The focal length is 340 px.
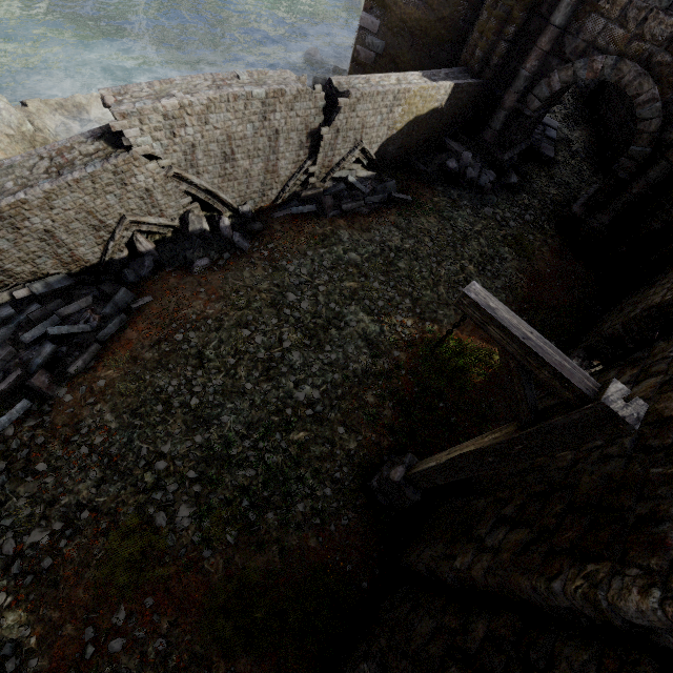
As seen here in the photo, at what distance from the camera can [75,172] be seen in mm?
6051

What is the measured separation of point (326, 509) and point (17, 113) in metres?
13.4

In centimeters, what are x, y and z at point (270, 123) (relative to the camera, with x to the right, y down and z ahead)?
(-148, -481, 759)

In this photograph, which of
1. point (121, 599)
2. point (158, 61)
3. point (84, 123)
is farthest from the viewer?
point (158, 61)

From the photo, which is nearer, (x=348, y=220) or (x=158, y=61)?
(x=348, y=220)

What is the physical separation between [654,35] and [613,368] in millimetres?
8288

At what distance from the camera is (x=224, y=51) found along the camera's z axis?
18.5 m

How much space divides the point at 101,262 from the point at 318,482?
268 inches

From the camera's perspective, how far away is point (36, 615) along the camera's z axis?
15.7ft

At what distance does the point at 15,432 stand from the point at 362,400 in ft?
20.5

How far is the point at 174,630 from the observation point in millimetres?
4973

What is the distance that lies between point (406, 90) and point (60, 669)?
12.9 meters

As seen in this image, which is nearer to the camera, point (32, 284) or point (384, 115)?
point (32, 284)

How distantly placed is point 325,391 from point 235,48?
21493 mm

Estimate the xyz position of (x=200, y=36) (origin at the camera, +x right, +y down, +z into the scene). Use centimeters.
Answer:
(-762, -1680, 1883)

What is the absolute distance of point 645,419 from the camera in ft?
13.3

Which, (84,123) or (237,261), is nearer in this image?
(237,261)

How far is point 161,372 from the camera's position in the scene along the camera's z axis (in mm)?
6676

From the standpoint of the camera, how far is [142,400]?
251 inches

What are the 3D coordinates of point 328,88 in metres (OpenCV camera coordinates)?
(-0.19, -6.08, 8.26)

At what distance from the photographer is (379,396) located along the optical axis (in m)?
7.20

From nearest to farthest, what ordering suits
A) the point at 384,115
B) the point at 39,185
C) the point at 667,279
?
the point at 39,185, the point at 667,279, the point at 384,115

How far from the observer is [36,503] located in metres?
5.38
